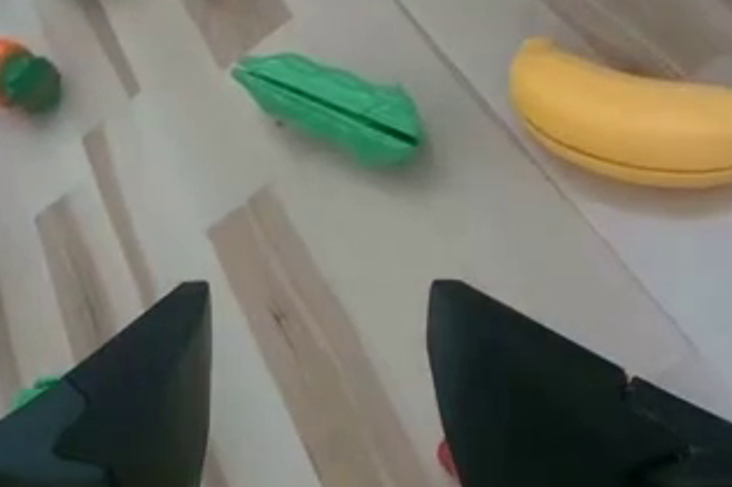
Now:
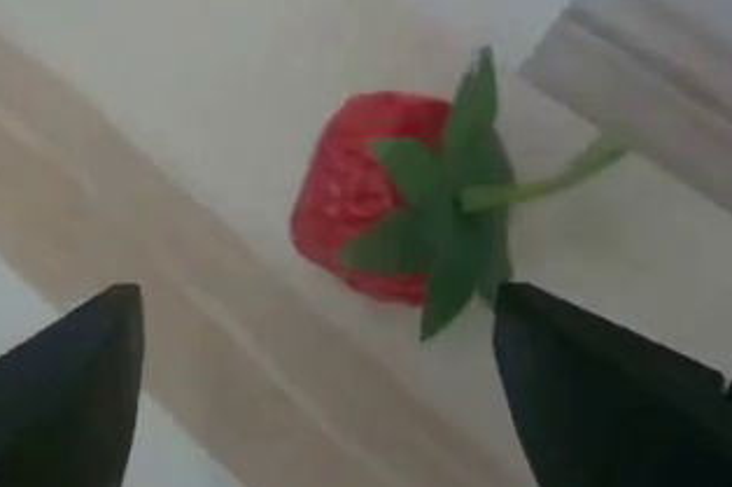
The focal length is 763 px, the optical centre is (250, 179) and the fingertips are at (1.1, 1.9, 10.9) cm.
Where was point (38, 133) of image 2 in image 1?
[326, 341]
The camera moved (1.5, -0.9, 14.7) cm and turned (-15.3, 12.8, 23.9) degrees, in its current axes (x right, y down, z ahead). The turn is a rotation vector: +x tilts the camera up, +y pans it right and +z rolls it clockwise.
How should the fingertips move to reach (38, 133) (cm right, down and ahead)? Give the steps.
Match in image 1: (326, 341)
Lens distortion: small
With the camera's turn undone = (326, 341) rotated by (15.3, -12.8, -23.9) degrees = (175, 131)
Parallax in x = 175 - 38 = 137 px
Pixels from centre = 175 - 250 = -75 px
Depth = (focal length * move right - pixels from centre * move ahead) / parallax = (763 * 1.5 - (-75) * 14.7) / 137 = (1144.5 - (-1102.5)) / 137 = 2247 / 137 = 16.4 cm
Right of the camera = (x - centre x) * depth / focal length = (38 - 250) * 16.4 / 763 = -4.6 cm
Down from the camera = (y - centre y) * depth / focal length = (133 - 179) * 16.4 / 763 = -1.0 cm
Offset = (right, down, depth) - fingertips = (-4.6, -1.0, 16.4) - (1.1, 1.9, 10.9) = (-5.7, -2.9, 5.5) cm
Would the fingertips close on that exact spot? no
